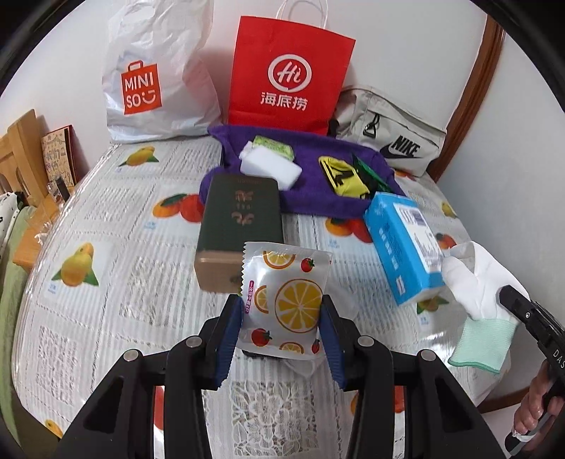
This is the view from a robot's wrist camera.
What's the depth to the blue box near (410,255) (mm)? It's about 231 mm away.
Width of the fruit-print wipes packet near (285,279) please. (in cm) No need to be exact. Around 4 cm across.
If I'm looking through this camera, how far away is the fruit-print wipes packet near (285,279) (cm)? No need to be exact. I'd estimate 11 cm.
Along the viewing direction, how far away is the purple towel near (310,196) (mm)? The purple towel near (310,196) sits about 286 mm away.
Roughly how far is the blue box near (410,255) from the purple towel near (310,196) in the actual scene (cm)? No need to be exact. Best guess: 15 cm.
